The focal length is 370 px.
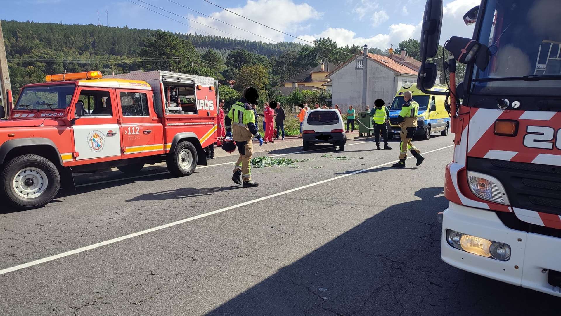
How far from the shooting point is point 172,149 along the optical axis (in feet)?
28.7

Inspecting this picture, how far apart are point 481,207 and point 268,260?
2.25 metres

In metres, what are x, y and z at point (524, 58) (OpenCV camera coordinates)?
(1.93, -0.78, 2.91)

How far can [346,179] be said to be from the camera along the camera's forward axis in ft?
28.2

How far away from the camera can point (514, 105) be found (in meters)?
2.75

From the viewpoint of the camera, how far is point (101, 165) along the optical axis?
7465mm

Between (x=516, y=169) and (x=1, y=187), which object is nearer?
(x=516, y=169)

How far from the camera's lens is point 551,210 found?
2.56 metres

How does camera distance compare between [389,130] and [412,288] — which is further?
[389,130]

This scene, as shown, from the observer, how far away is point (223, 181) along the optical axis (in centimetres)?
844

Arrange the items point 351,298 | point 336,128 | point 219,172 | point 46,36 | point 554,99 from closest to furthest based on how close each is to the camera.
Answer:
point 554,99 < point 351,298 < point 219,172 < point 336,128 < point 46,36

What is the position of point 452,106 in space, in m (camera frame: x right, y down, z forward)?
(1.57, -0.47, 3.36)

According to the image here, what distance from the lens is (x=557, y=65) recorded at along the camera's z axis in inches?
108

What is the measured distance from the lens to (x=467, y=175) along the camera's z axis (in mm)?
2947

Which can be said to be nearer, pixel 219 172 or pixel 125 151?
pixel 125 151

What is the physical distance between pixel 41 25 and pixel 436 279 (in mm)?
83264

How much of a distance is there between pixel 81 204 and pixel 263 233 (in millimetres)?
3641

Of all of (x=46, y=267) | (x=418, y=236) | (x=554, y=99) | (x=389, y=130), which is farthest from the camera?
(x=389, y=130)

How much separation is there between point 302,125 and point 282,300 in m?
11.9

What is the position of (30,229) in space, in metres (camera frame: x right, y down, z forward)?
(-3.54, 1.01, 5.23)

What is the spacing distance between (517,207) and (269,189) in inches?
207

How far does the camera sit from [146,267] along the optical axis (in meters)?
3.93

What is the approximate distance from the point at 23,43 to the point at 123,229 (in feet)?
195
